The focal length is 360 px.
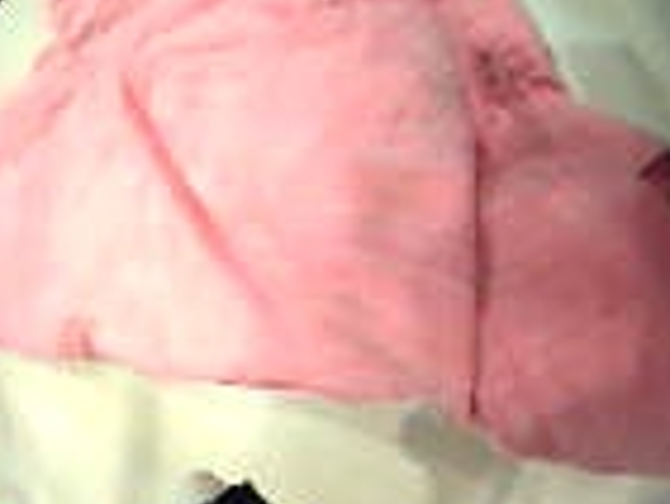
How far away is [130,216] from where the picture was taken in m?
0.158

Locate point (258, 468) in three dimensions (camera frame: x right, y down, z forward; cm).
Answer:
(-3.3, 10.4, 15.0)

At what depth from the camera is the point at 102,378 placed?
18.7 cm

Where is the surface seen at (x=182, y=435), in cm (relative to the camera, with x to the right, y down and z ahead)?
(-8.1, 9.8, 16.5)

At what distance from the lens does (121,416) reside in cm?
18.0

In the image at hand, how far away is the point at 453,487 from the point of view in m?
0.125

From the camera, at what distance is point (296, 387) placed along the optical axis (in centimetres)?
12.5

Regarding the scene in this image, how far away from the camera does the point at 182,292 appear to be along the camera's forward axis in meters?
0.142

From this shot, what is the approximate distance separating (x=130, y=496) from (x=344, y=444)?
0.166m

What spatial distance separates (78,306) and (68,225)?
0.050 m

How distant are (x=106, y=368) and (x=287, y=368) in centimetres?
14.3

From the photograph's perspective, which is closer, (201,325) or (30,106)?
(201,325)

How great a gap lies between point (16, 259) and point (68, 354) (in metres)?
0.100

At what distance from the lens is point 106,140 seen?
0.541ft

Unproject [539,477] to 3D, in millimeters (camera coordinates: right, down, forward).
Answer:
(86, 78, 116)

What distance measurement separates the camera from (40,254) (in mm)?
186

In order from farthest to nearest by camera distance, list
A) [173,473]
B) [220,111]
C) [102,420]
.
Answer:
[102,420]
[173,473]
[220,111]

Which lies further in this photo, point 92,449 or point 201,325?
point 92,449

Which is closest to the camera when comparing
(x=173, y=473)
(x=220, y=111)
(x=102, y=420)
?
(x=220, y=111)

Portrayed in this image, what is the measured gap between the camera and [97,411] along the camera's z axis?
18.7 centimetres

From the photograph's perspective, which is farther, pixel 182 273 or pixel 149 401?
pixel 149 401

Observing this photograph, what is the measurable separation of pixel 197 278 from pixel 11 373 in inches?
10.55

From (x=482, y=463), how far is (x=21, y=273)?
0.301 m
